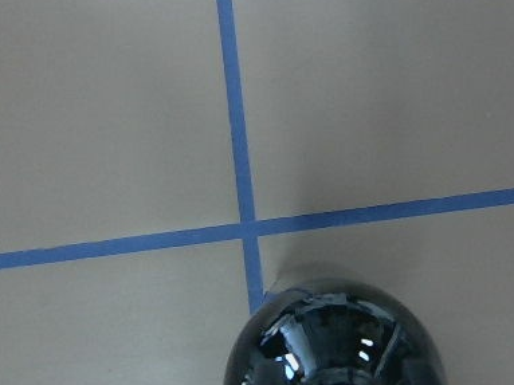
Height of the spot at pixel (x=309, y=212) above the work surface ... 0 millimetres
